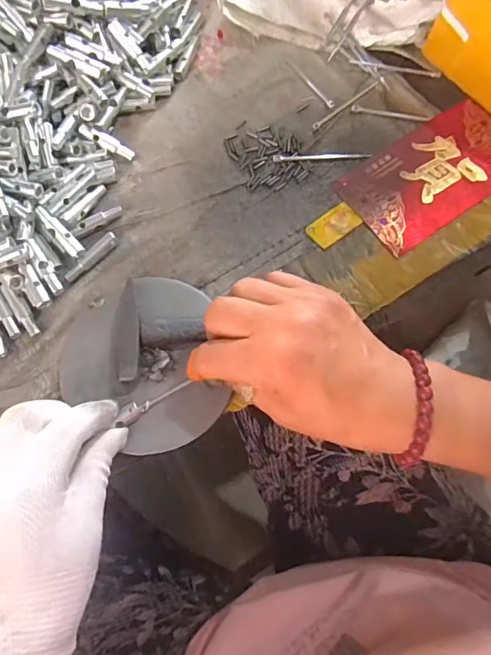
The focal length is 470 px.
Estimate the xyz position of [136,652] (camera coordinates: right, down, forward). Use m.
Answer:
(-0.099, 0.291, 0.439)

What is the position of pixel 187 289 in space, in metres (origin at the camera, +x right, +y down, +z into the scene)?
(-0.045, -0.030, 0.356)

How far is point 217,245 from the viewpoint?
1.243 feet

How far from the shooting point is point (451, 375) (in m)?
0.288

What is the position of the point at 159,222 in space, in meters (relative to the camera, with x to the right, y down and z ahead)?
(-0.073, -0.088, 0.380)

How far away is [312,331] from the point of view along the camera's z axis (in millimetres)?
264

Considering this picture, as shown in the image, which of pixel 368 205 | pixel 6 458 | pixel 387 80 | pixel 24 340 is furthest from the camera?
pixel 387 80

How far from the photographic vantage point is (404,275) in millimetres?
382

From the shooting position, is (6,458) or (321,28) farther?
(321,28)

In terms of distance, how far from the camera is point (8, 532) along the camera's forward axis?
9.72 inches

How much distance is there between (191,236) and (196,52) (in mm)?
200

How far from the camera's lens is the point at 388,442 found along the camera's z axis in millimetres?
271

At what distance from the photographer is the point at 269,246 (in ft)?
1.255

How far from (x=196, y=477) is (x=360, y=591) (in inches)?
21.06

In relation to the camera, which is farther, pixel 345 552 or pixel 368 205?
pixel 345 552

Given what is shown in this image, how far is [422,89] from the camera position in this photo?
0.443 m

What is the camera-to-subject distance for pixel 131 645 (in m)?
0.441

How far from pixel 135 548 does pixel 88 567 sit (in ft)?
0.814

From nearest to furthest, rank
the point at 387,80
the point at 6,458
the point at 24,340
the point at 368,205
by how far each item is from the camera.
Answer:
the point at 6,458, the point at 24,340, the point at 368,205, the point at 387,80

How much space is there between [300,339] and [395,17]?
1.299ft

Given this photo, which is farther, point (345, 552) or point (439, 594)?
point (345, 552)

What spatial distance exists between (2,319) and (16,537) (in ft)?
0.535

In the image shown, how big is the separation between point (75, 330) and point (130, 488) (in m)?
0.616
